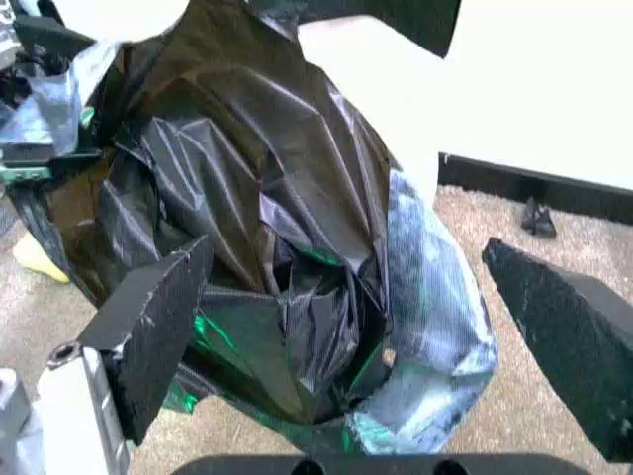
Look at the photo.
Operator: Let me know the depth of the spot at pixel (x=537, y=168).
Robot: 51.4 centimetres
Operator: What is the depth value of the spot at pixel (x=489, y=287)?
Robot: 48.2 centimetres
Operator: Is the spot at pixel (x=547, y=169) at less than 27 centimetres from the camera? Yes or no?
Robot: no
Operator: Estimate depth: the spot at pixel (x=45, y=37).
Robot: 28.0 centimetres
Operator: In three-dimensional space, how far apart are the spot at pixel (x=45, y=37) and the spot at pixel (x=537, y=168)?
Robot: 64.5 centimetres
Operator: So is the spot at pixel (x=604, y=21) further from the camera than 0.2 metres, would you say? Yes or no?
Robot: yes
